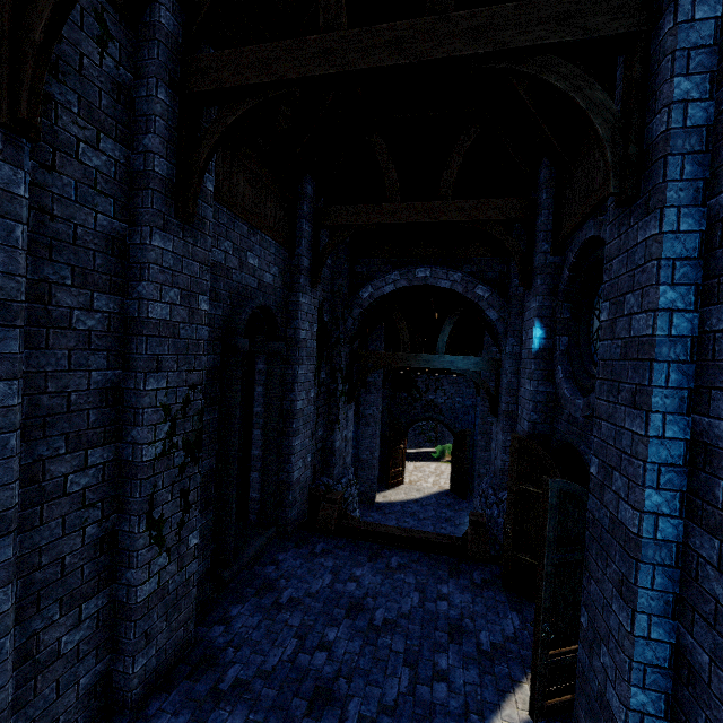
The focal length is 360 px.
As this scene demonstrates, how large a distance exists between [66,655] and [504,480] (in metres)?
8.71

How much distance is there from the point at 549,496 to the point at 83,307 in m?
4.99

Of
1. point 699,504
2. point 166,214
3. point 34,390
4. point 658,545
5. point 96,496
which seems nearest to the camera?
point 699,504

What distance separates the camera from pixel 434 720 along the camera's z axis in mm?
3893

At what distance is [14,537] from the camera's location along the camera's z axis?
2654 millimetres

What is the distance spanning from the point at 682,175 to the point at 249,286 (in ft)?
17.7

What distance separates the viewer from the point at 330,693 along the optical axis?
4137 mm

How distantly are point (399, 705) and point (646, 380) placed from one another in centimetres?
429

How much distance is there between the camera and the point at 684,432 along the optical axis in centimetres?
260

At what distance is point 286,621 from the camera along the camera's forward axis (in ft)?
17.0

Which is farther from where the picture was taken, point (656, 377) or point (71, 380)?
point (71, 380)

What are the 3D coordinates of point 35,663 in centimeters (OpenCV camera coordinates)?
(-280, 260, 311)

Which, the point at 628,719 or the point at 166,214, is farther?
the point at 166,214

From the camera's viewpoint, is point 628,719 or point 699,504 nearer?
point 699,504

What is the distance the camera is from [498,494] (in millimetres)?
9312

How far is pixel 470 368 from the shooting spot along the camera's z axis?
10453mm

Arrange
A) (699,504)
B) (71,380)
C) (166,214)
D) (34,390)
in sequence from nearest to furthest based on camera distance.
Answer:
(699,504) < (34,390) < (71,380) < (166,214)

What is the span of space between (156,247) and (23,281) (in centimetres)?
131

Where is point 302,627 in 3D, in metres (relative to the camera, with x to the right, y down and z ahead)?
(-0.84, 3.75, 5.09)

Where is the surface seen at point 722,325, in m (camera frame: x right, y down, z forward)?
(2.34, -0.23, 2.35)

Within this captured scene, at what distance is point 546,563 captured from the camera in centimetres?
387

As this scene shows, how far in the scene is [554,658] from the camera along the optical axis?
13.0 ft

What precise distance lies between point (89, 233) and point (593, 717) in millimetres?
6301
